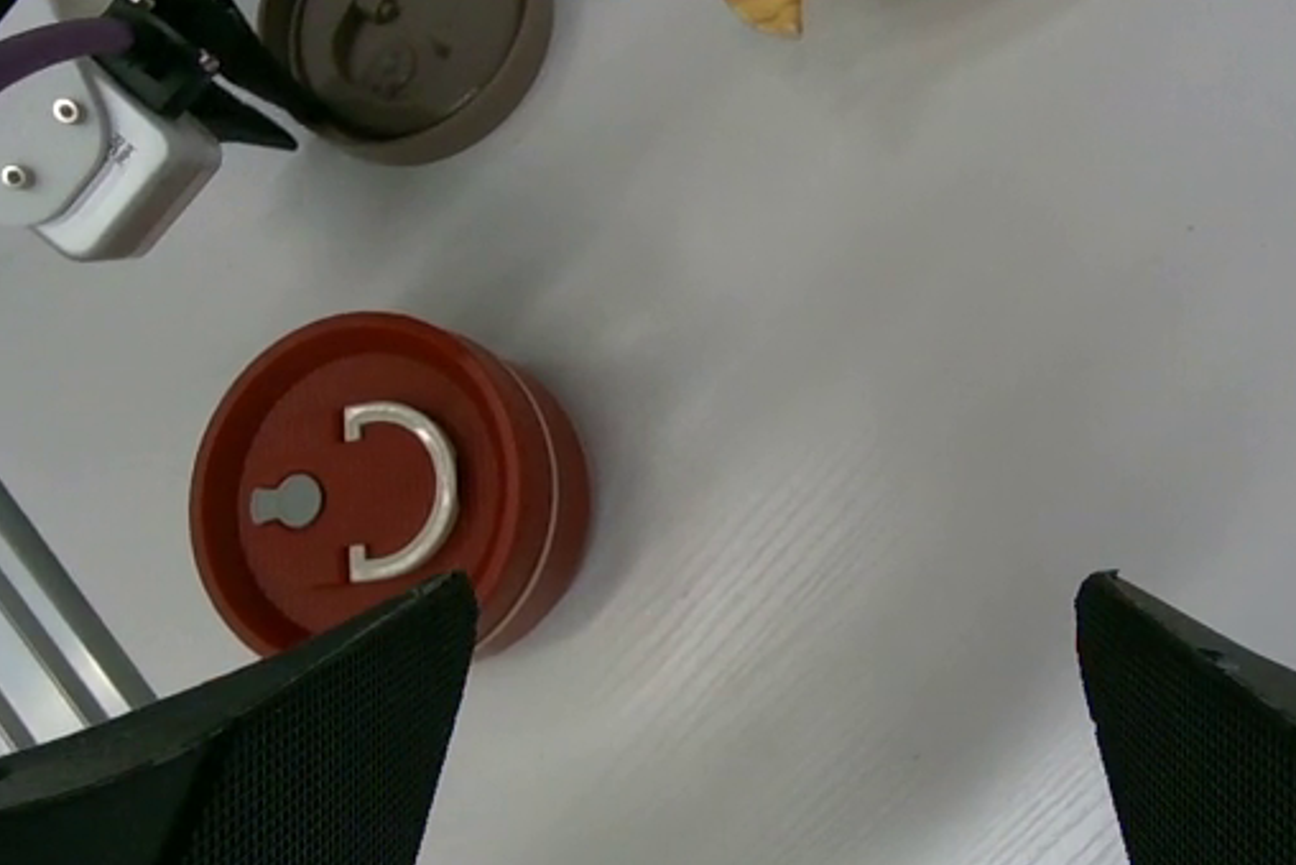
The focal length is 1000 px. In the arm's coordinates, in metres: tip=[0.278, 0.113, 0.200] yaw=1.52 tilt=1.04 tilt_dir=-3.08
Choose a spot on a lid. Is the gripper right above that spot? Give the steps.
Lid: pixel (404, 6)
Going straight down, the gripper lands at: (871, 609)
Offset right in the image: about -0.183 m
Offset up in the image: about 0.233 m
Image right, in the arm's axes = (cos(yaw), sin(yaw)) = (cos(1.52), sin(1.52)) = (0.051, 0.999)
Image up, in the arm's axes = (-sin(yaw), cos(yaw)) = (-0.999, 0.051)
Move = offset right * image right + offset up * image up = -0.183 * (0.051, 0.999) + 0.233 * (-0.999, 0.051) = (-0.242, -0.171) m
New position = tip + move = (0.278, 0.113) + (-0.242, -0.171) = (0.036, -0.058) m
Length of the move = sqrt((-0.242)^2 + (-0.171)^2) = 0.296 m
Lined up (within 0.02 m)? 0.296 >= 0.02, so no
